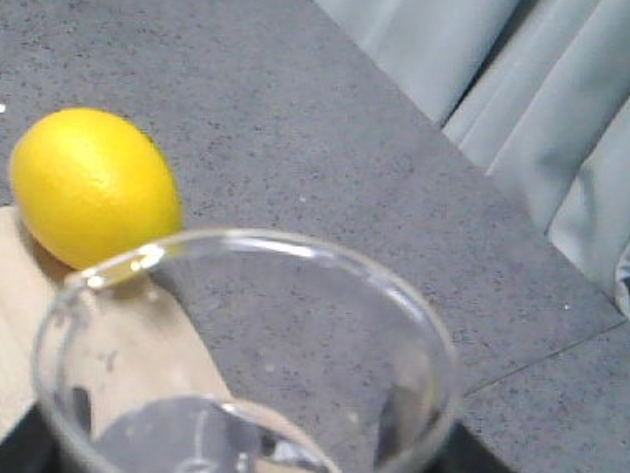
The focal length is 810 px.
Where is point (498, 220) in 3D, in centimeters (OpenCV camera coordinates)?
(13.4, -1.2, 61.0)

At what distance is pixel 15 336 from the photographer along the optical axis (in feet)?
1.05

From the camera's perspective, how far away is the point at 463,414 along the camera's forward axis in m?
0.45

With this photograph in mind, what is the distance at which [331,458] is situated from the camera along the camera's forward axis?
0.390 ft

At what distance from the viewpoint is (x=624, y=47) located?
1.828ft

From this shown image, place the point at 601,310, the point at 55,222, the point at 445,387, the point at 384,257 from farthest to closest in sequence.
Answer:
the point at 601,310 > the point at 384,257 > the point at 55,222 > the point at 445,387

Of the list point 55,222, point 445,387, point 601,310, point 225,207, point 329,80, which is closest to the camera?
point 445,387

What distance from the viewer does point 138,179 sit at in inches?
12.97

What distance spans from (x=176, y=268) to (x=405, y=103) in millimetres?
589

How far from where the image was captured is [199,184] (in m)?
0.48

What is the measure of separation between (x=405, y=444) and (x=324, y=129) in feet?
1.63

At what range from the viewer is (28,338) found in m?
0.32

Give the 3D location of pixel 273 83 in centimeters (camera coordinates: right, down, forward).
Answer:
(-3.1, -11.5, 60.4)

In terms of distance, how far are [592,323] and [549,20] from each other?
21.3 centimetres

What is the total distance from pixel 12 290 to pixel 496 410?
10.60 inches

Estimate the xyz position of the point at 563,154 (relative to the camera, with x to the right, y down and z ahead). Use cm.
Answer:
(17.9, -5.9, 60.7)

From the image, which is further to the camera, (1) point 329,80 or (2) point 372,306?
(1) point 329,80

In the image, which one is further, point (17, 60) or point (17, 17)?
point (17, 17)

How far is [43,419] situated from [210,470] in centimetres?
3.3

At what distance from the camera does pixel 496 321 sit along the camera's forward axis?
519 mm

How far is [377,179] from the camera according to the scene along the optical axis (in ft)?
1.89

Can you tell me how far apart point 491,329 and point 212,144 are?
0.21m
